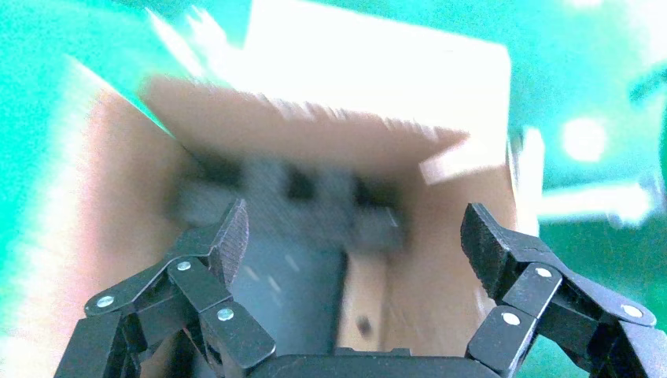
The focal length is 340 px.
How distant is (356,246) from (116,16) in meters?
0.407

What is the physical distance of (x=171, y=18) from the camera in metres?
0.426

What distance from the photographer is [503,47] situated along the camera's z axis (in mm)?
471

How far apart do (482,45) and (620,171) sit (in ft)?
0.871

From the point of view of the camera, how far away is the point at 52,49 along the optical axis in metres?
0.407

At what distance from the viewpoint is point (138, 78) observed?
41.6 cm

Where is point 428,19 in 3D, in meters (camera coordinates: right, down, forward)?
(0.125, -0.235, 0.462)

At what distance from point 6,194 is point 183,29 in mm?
279

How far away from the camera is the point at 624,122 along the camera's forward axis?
48.4 cm

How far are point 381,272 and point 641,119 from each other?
0.436 metres

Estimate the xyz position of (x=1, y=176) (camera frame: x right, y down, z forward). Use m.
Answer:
(-0.381, -0.019, 0.388)

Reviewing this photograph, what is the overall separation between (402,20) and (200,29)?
0.862ft

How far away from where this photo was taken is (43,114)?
15.72 inches

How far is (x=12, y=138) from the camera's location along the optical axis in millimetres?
393

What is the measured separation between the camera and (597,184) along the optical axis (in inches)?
18.69

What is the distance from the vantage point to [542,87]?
1.555 feet

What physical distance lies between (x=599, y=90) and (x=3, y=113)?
30.17 inches

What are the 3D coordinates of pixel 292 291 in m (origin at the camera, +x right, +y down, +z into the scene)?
(-0.054, 0.122, 0.423)
